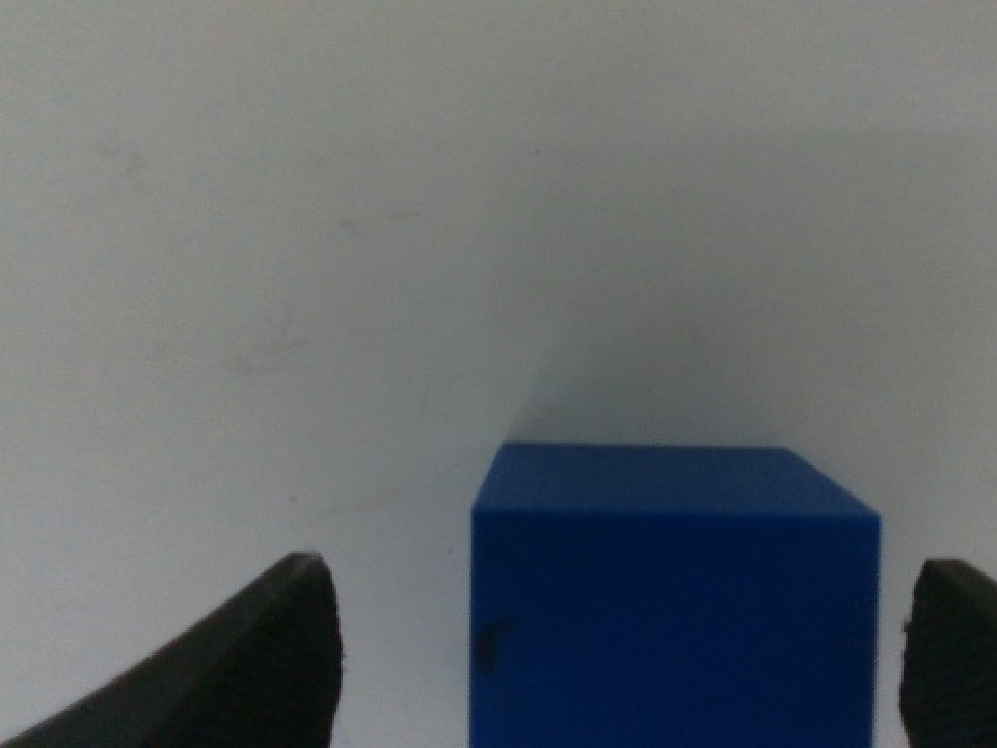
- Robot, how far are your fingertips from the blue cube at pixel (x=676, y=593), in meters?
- approx. 0.009 m
